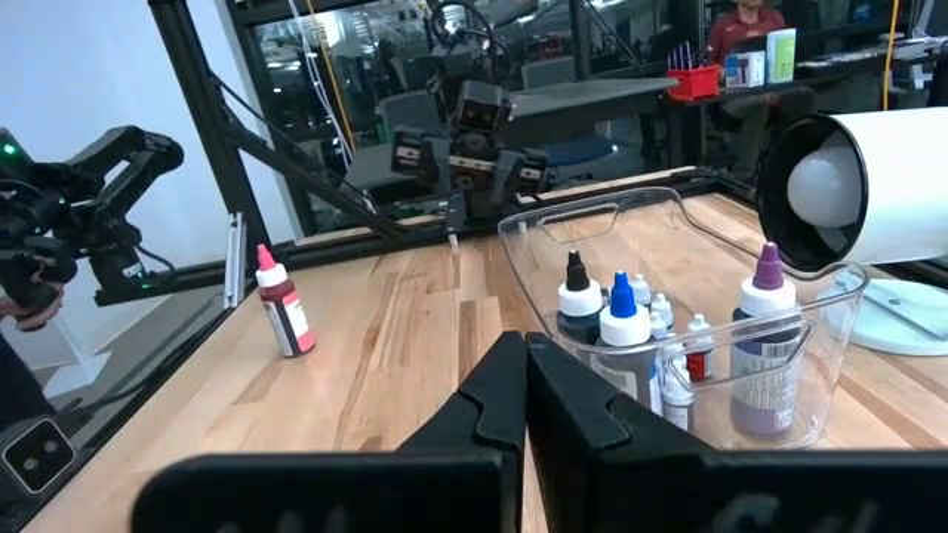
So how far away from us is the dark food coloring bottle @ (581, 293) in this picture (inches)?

Approximately 12.2 inches.

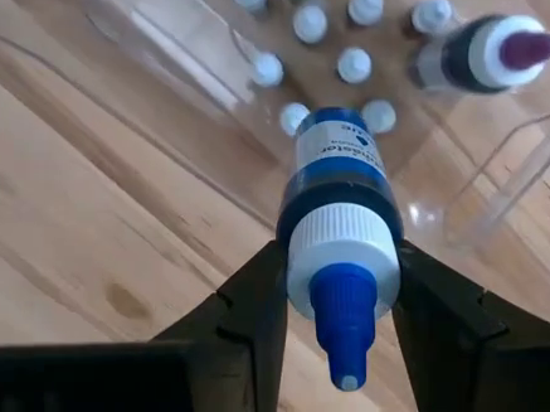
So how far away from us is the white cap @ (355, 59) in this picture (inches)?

Approximately 8.6 inches.

